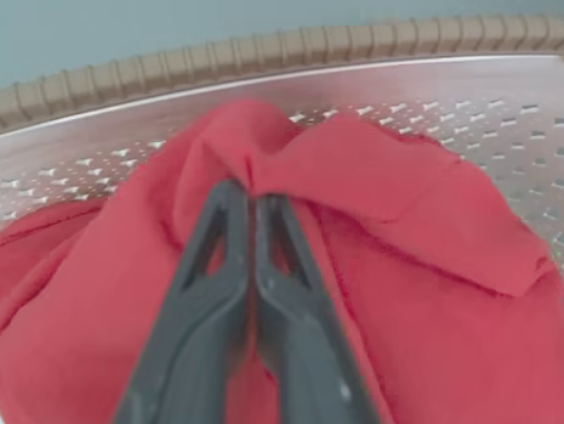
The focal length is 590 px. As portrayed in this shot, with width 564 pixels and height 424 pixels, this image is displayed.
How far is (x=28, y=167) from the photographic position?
0.19 m

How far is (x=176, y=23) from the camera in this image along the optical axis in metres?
0.31

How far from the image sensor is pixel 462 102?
20.4 centimetres

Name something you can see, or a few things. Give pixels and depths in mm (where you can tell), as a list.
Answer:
- cream basket [317, 45]: 166 mm
- red clothing [426, 286]

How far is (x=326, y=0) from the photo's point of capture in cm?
32.2

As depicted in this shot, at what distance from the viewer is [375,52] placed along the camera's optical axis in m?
0.17

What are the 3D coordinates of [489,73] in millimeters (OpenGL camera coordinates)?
(67, 45, -192)

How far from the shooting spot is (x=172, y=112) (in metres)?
0.17

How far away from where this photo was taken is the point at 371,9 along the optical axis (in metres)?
0.33

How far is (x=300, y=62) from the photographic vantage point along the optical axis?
0.17 meters
